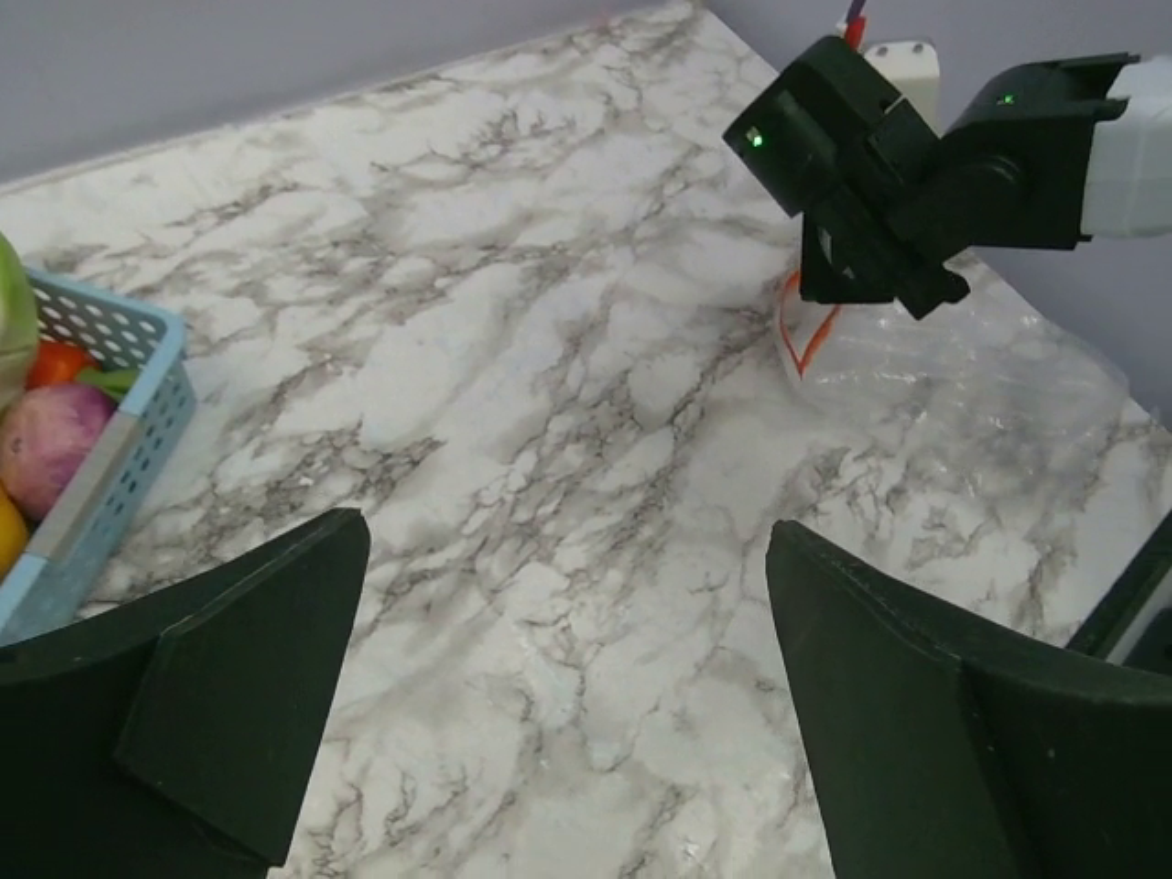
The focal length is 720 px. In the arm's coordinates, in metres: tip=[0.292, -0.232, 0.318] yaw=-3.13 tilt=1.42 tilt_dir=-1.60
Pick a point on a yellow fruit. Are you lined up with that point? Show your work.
Yellow fruit: pixel (13, 531)
Going straight down, the gripper lands at: (462, 748)
Gap right in the picture ≈ -0.234 m
Gap up in the picture ≈ 0.088 m
Picture right, in the arm's axes = (cos(yaw), sin(yaw)) = (cos(-3.13), sin(-3.13)) = (-1.000, -0.012)
Picture up, in the arm's axes = (-sin(yaw), cos(yaw)) = (0.012, -1.000)
Move = gap right · picture right + gap up · picture up = -0.234 · (-1.000, -0.012) + 0.088 · (0.012, -1.000) = (0.235, -0.085) m
Target = tip + move = (0.292, -0.232) + (0.235, -0.085) = (0.527, -0.317) m
Distance to move = √(0.235² + (-0.085)²) = 0.250 m
Lined up (within 0.02 m)? 0.250 ≥ 0.02, so no
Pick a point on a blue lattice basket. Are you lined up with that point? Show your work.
Blue lattice basket: pixel (129, 334)
Going straight down, the gripper lands at: (462, 748)
Gap right in the picture ≈ -0.212 m
Gap up in the picture ≈ 0.205 m
Picture right, in the arm's axes = (cos(yaw), sin(yaw)) = (cos(-3.13), sin(-3.13)) = (-1.000, -0.012)
Picture up, in the arm's axes = (-sin(yaw), cos(yaw)) = (0.012, -1.000)
Move = gap right · picture right + gap up · picture up = -0.212 · (-1.000, -0.012) + 0.205 · (0.012, -1.000) = (0.214, -0.202) m
Target = tip + move = (0.292, -0.232) + (0.214, -0.202) = (0.506, -0.434) m
Distance to move = √(0.214² + (-0.202)²) = 0.294 m
Lined up (within 0.02 m)? 0.294 ≥ 0.02, so no
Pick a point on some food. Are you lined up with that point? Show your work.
Food: pixel (50, 429)
Going straight down, the gripper lands at: (462, 748)
Gap right in the picture ≈ -0.226 m
Gap up in the picture ≈ 0.137 m
Picture right, in the arm's axes = (cos(yaw), sin(yaw)) = (cos(-3.13), sin(-3.13)) = (-1.000, -0.012)
Picture up, in the arm's axes = (-sin(yaw), cos(yaw)) = (0.012, -1.000)
Move = gap right · picture right + gap up · picture up = -0.226 · (-1.000, -0.012) + 0.137 · (0.012, -1.000) = (0.228, -0.134) m
Target = tip + move = (0.292, -0.232) + (0.228, -0.134) = (0.520, -0.366) m
Distance to move = √(0.228² + (-0.134)²) = 0.264 m
Lined up (within 0.02 m)? 0.264 ≥ 0.02, so no
